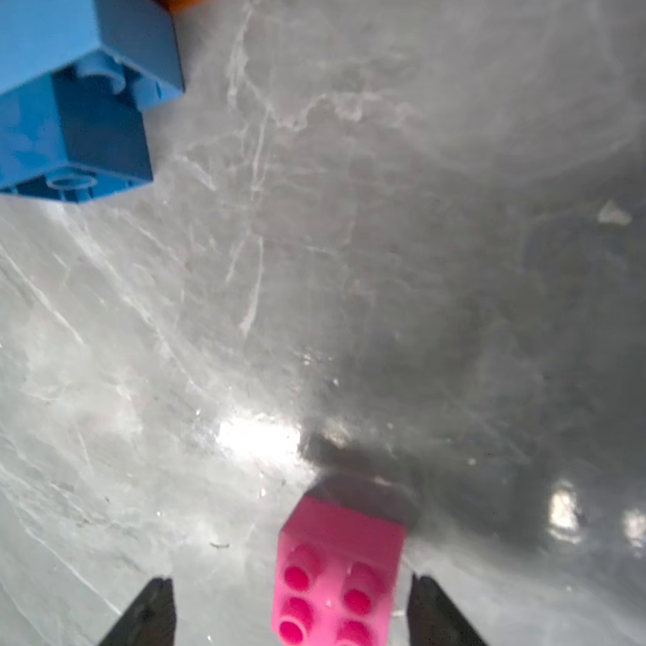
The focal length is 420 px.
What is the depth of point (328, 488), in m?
0.125
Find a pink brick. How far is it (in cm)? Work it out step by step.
Position in the image: (337, 547)
Opposite edges: (276, 574), (393, 597)
Apparent span = √((393 − 276)² + (597 − 574)²) = 119 px
Physical span ≈ 2.9 cm
Depth = focal length × physical span / apparent span = 420 × 2.9 / 119 = 10.2 cm
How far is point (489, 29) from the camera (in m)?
0.090
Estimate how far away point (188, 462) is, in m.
0.143
